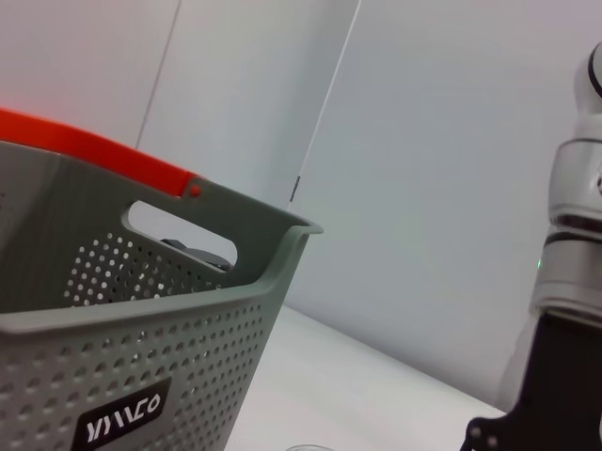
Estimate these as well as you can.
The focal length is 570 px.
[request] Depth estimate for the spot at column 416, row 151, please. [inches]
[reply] 32.6 inches
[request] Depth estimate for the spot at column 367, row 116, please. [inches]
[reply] 33.6 inches
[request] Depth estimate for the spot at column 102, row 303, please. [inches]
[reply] 18.5 inches
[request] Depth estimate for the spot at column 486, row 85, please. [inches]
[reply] 31.2 inches
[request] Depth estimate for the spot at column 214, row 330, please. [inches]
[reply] 11.5 inches
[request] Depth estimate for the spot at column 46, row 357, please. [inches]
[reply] 7.6 inches
